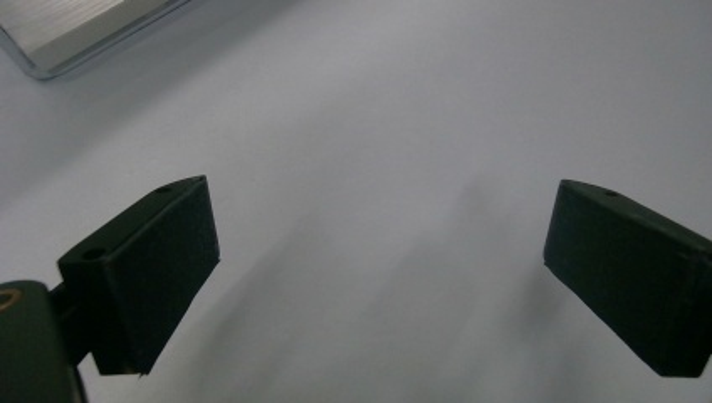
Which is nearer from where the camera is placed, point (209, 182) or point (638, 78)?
point (209, 182)

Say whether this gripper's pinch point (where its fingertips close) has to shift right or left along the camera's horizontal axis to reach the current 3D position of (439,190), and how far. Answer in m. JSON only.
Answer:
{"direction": "right", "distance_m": 0.020}

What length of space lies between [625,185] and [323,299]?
0.118 metres

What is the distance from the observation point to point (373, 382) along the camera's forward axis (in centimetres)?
10.6

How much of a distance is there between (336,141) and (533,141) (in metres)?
0.077

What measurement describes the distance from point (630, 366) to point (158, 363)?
14.0 centimetres

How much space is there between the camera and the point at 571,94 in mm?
153

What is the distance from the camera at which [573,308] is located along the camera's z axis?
115mm

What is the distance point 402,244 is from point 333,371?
4.5 cm

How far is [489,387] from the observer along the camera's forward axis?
0.105 meters

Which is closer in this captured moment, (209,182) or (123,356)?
(123,356)

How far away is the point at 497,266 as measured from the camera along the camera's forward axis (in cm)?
12.1

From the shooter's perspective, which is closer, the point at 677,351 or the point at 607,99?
the point at 677,351

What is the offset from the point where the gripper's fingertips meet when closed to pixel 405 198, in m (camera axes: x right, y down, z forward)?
(0.008, -0.003, 0.020)

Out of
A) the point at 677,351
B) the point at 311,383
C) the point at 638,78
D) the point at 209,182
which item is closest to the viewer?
the point at 677,351

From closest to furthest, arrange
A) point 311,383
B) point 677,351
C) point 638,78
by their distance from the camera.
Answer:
1. point 677,351
2. point 311,383
3. point 638,78

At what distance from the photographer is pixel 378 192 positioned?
13.2 cm

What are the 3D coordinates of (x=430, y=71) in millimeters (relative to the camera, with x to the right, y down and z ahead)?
(32, -57, 158)

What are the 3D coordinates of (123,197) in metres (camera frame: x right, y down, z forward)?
(-0.085, -0.002, 0.132)

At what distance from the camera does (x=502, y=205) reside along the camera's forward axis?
13.0 centimetres

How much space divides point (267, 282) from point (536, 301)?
86mm

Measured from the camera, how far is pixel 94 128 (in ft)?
0.476

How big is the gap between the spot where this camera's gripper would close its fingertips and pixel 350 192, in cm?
2.5

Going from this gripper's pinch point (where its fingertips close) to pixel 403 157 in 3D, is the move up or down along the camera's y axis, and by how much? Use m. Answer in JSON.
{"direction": "up", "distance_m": 0.019}

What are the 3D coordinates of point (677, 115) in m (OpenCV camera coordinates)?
(0.132, -0.036, 0.148)

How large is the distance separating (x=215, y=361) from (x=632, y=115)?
0.181 metres

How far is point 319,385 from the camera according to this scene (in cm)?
10.5
